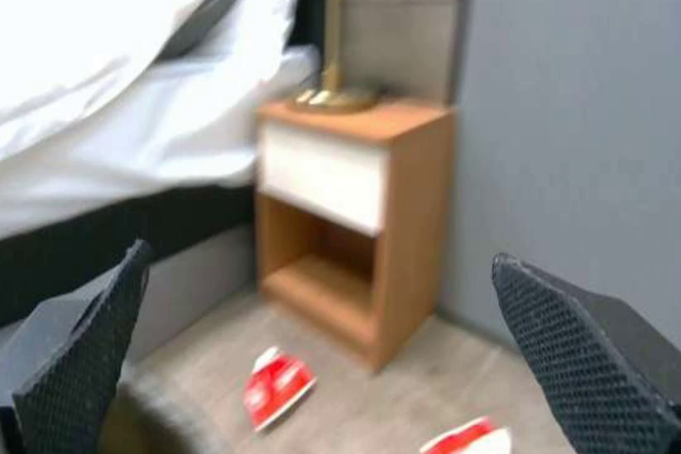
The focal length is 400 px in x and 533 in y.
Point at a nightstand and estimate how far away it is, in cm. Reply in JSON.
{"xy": [357, 215], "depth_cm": 89.3}
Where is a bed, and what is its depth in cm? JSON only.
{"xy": [59, 125], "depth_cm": 72.1}
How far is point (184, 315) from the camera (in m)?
1.121
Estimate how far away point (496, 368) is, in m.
1.012
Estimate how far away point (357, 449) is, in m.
0.829
